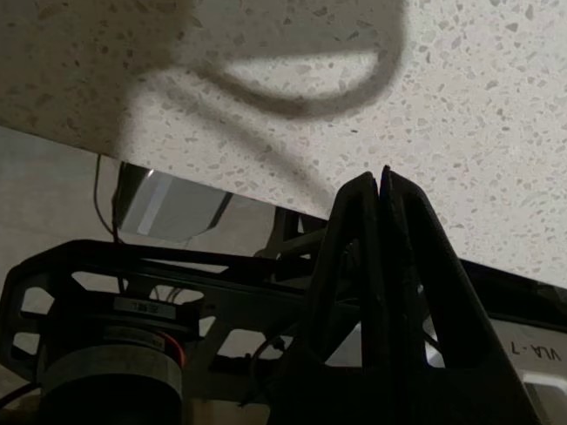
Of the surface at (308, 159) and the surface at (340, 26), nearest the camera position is the surface at (340, 26).
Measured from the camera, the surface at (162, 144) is 21.0 cm away.
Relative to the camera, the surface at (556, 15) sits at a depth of 19.0 cm.
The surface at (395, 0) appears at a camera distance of 18.0 cm.
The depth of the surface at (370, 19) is 18.4 cm.
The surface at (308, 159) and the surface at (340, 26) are 5.5 cm apart.
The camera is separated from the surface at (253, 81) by 19.5 cm.
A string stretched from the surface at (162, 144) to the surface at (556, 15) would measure 14.7 cm.
